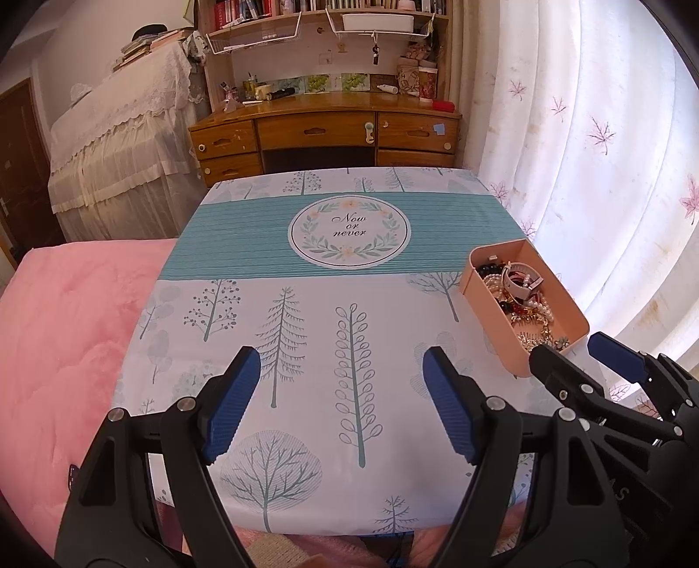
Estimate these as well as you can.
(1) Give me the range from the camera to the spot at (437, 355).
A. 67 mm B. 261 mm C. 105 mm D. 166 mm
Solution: C
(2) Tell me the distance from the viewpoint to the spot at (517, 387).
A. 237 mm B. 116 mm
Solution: A
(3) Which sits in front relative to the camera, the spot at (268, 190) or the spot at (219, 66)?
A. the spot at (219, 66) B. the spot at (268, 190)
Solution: B
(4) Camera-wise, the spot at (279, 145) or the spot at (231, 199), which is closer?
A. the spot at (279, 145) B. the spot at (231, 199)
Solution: B
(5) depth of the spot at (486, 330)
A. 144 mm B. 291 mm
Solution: B
